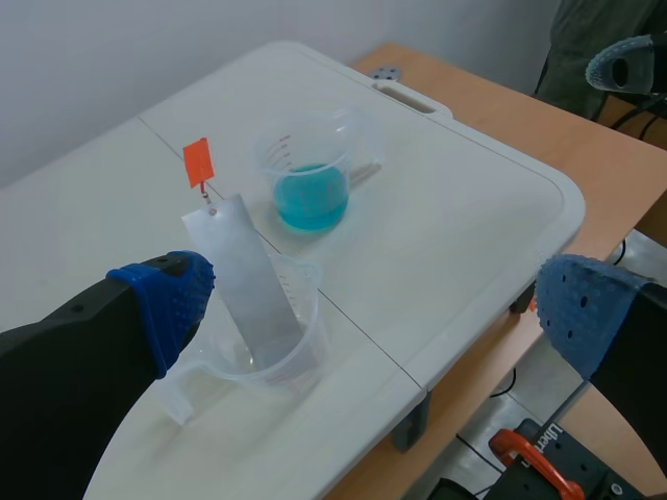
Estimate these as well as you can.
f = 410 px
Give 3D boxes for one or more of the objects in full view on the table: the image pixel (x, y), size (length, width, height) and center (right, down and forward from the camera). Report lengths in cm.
clear plastic measuring cup: [305, 159]; [18.3, 9.3, 8.0]; [0.4, -10.4, 44.1] cm

